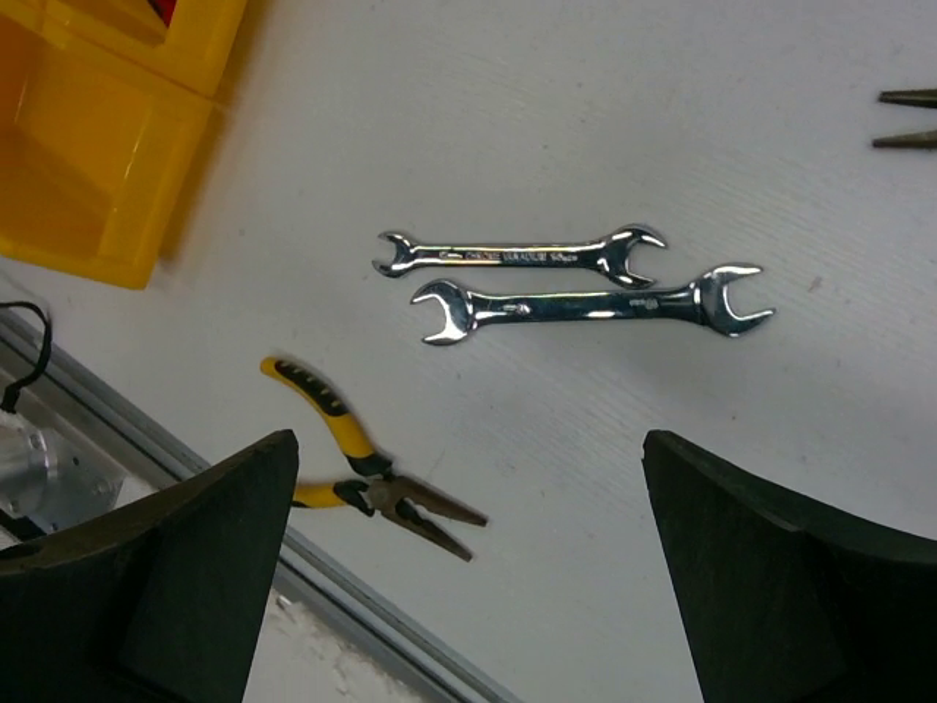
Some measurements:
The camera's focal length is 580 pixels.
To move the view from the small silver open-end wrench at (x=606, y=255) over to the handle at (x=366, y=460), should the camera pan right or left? Left
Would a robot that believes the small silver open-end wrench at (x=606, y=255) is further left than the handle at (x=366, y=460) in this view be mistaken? Yes
